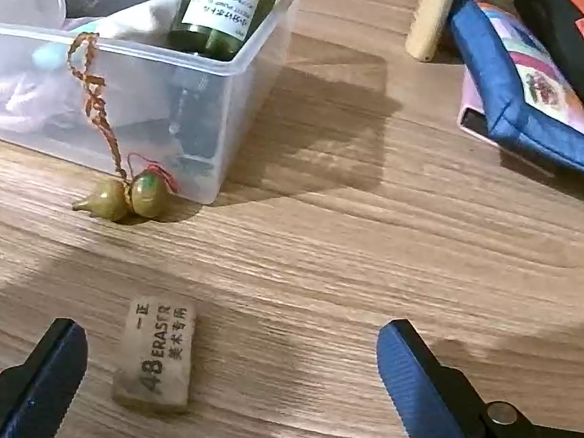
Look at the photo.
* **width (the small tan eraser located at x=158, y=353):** 23 millimeters
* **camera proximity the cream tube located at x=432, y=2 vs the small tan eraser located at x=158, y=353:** the small tan eraser
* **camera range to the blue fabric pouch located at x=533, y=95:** 184 millimeters
